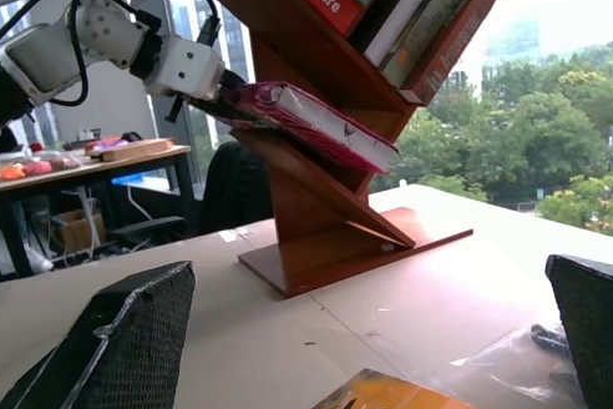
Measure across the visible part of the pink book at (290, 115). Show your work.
True size ≈ 17.3 cm
Opposite edges: (231, 94), (396, 154)
Apparent size = √((396 - 231)² + (154 - 94)²) = 176 px
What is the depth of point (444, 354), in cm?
37.5
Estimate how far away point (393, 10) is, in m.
0.48
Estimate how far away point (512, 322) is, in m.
0.40
